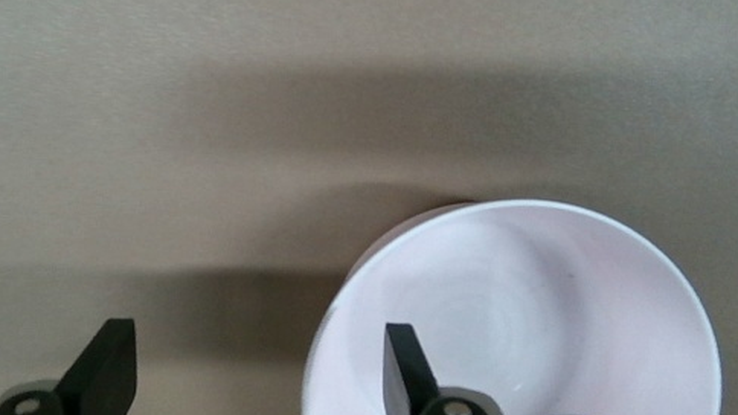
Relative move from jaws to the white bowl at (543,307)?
right: 95 mm / up: 4 mm / forward: 37 mm
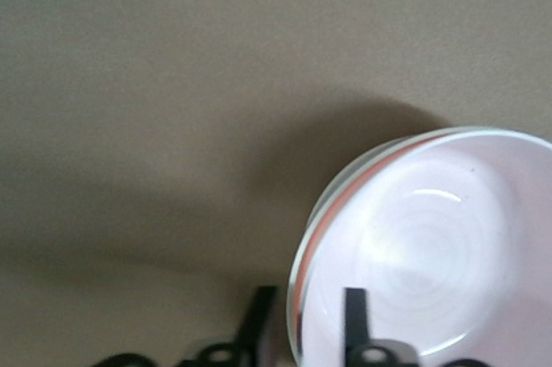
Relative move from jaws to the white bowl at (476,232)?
right: 63 mm / up: 24 mm / forward: 42 mm
